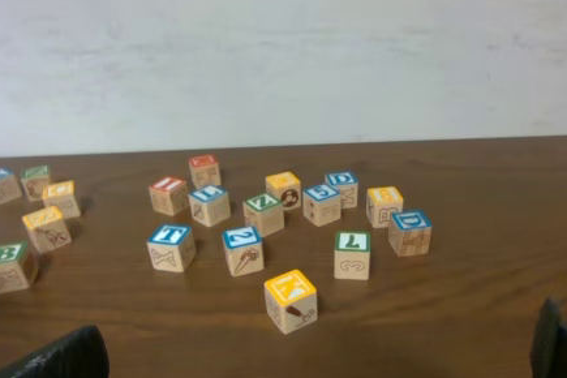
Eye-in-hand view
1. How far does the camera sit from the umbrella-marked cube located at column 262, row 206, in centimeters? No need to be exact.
41 cm
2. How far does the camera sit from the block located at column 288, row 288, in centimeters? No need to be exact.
31 cm
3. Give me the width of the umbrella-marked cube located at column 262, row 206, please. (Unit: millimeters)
40 mm
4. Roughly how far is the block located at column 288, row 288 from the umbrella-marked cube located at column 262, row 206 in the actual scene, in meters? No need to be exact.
0.12 m
